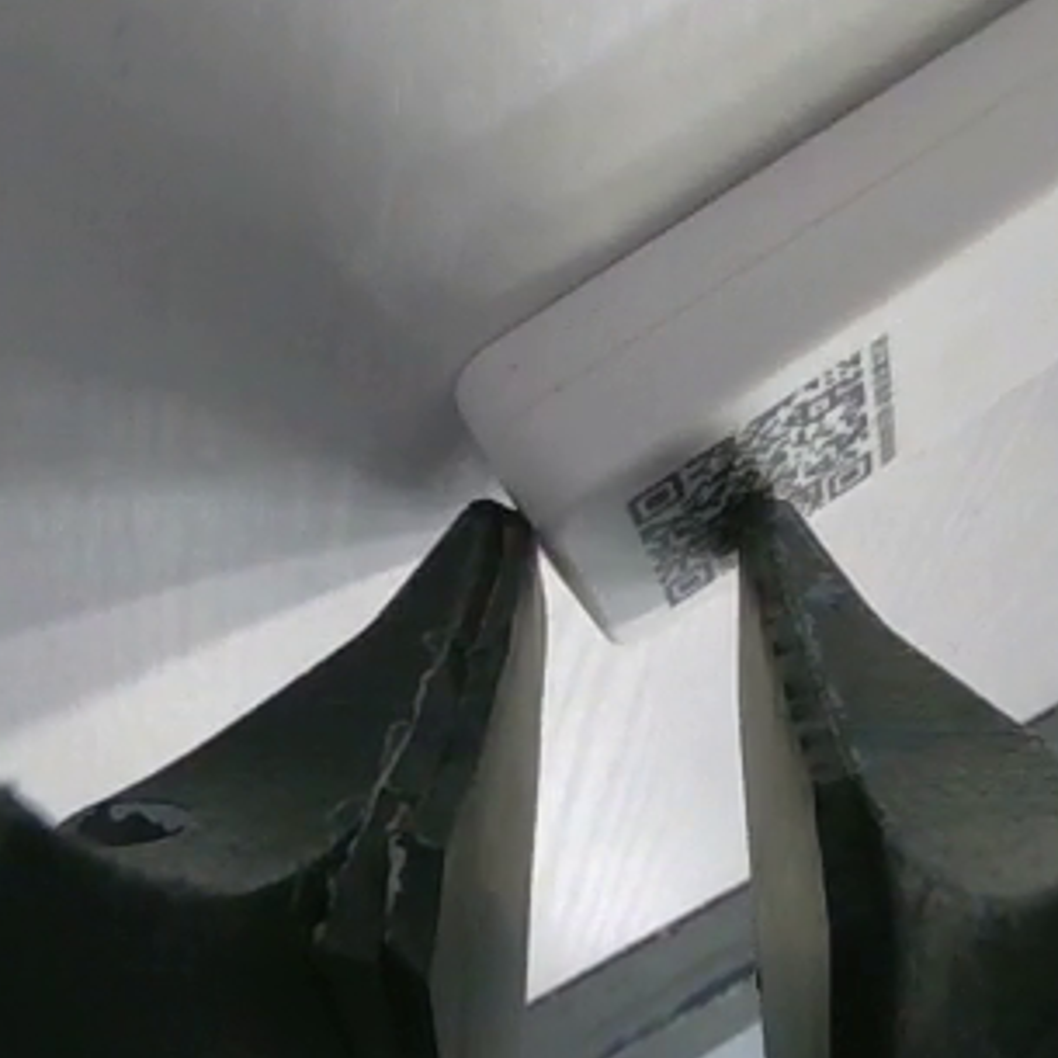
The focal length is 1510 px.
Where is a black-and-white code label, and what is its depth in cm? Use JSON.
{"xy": [782, 452], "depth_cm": 14.1}
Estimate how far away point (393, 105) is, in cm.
10.7
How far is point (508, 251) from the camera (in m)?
0.125
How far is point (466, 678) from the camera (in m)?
0.098
